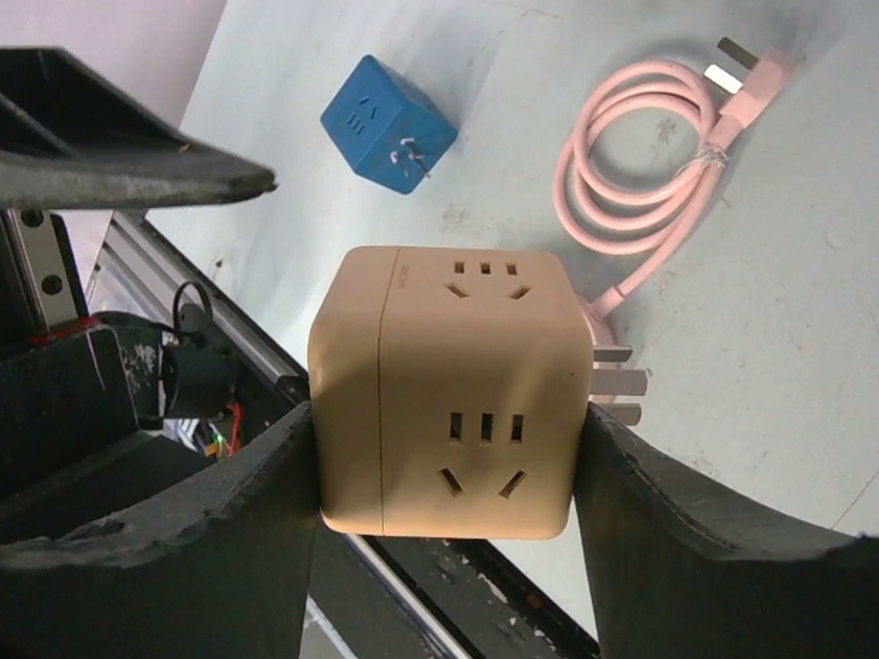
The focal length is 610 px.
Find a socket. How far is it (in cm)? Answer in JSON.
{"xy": [447, 340], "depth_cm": 11.8}
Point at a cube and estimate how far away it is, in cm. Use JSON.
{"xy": [389, 130], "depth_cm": 38.9}
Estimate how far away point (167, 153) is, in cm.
12.5
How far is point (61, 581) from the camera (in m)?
0.05
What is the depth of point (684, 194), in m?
0.32
